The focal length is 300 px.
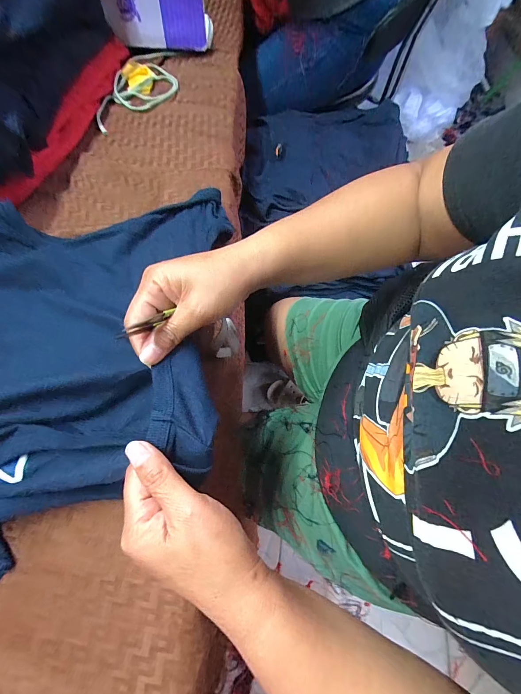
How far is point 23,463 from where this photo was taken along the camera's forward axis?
0.26 metres

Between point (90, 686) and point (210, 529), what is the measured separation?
7.73 inches

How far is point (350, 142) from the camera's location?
77.0 centimetres

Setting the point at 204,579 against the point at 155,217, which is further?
the point at 155,217

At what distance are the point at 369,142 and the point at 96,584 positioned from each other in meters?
0.98

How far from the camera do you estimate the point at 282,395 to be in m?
0.95

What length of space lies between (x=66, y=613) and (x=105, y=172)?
53.7 cm

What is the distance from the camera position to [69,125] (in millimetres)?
490

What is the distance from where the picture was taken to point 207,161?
47.2 centimetres

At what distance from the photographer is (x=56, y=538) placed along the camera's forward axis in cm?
27.4

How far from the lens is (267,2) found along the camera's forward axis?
0.72 metres

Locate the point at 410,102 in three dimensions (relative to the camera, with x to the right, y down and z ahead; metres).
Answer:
(0.665, -1.085, 1.341)

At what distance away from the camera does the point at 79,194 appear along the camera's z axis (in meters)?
0.45

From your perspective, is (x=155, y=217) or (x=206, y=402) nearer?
(x=206, y=402)

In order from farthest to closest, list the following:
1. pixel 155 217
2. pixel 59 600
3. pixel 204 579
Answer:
pixel 155 217, pixel 59 600, pixel 204 579

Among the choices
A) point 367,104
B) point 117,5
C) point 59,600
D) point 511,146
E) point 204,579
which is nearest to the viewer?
point 204,579

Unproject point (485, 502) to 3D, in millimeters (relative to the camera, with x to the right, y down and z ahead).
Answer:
(107, 74, 144)

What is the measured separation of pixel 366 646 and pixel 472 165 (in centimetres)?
32.1

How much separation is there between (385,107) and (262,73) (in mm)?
325

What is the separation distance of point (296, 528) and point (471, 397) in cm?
30.3

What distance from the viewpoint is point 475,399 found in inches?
6.27

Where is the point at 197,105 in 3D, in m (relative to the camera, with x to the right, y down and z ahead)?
(-0.107, -0.407, 0.510)

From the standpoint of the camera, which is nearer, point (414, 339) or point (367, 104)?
point (414, 339)
